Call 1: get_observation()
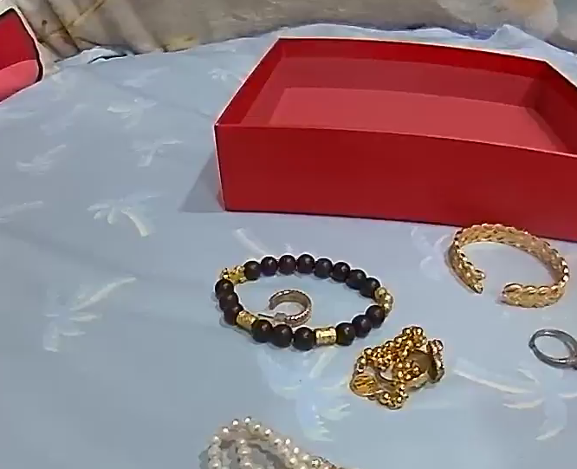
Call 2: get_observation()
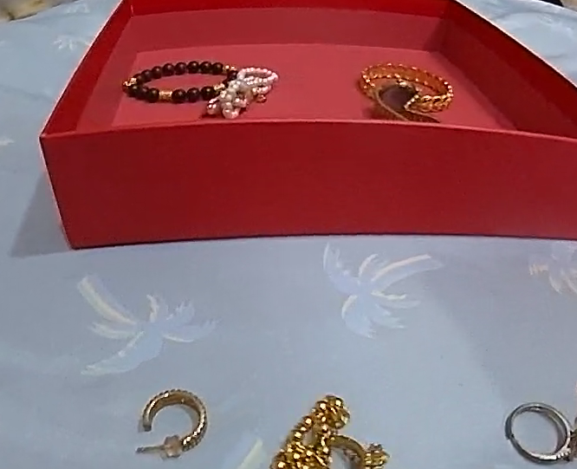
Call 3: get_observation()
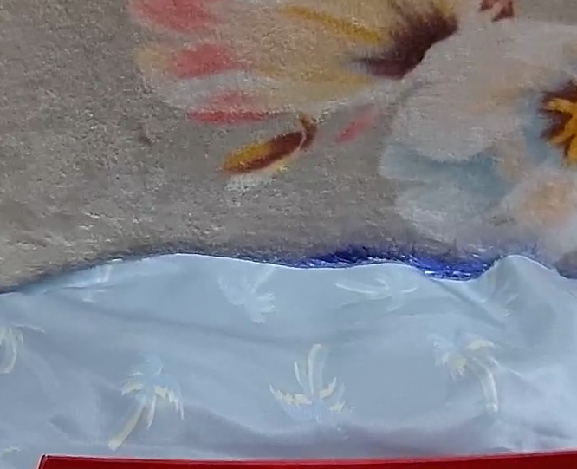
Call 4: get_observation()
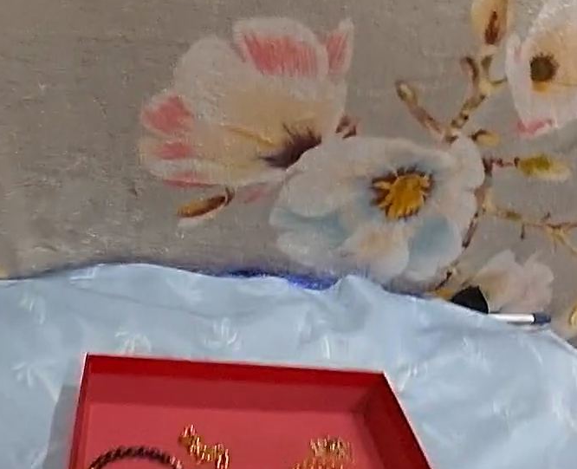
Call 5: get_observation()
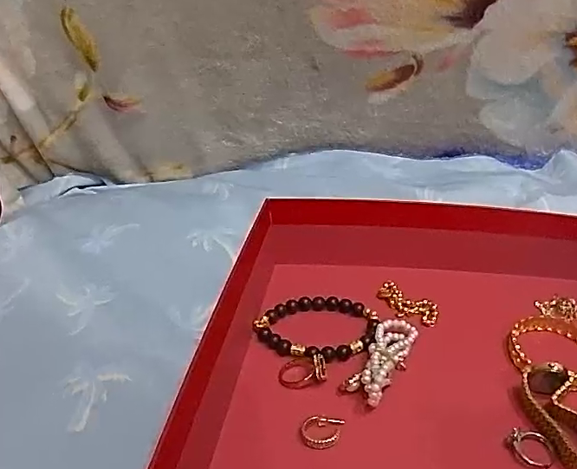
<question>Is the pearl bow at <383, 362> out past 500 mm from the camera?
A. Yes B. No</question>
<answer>B.</answer>
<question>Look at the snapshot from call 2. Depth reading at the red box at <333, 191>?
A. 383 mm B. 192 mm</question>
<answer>B.</answer>
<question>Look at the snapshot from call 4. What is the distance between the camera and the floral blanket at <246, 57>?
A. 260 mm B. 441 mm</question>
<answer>B.</answer>
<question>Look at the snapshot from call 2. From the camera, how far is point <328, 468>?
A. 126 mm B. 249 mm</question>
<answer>A.</answer>
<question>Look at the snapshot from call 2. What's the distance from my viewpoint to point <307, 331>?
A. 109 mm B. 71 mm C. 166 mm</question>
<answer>C.</answer>
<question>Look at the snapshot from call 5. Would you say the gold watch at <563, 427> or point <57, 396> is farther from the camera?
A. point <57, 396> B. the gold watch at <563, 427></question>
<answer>A.</answer>
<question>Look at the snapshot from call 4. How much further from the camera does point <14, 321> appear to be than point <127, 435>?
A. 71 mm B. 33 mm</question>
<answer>A.</answer>
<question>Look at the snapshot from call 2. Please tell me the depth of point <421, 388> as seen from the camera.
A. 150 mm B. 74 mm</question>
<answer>A.</answer>
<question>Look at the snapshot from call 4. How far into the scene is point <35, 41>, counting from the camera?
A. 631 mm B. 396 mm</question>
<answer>B.</answer>
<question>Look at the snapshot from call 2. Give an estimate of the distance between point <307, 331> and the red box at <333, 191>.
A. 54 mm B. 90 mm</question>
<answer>A.</answer>
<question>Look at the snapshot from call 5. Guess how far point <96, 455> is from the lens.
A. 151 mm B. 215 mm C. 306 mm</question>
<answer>B.</answer>
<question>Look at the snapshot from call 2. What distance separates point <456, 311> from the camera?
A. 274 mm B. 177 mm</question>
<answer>B.</answer>
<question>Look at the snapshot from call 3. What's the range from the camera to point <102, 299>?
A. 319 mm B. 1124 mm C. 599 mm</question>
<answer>A.</answer>
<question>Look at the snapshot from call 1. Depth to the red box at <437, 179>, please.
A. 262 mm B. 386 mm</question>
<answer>A.</answer>
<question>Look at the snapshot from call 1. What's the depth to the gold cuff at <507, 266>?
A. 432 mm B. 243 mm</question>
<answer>B.</answer>
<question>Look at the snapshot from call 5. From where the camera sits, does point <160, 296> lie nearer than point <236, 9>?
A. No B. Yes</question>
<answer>B.</answer>
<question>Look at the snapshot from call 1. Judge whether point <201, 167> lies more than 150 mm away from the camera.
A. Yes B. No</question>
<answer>A.</answer>
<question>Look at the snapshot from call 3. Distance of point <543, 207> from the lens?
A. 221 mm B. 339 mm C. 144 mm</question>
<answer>B.</answer>
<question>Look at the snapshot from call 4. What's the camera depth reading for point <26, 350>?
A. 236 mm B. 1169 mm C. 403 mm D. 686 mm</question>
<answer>C.</answer>
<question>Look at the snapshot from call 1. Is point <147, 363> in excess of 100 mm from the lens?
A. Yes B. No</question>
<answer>A.</answer>
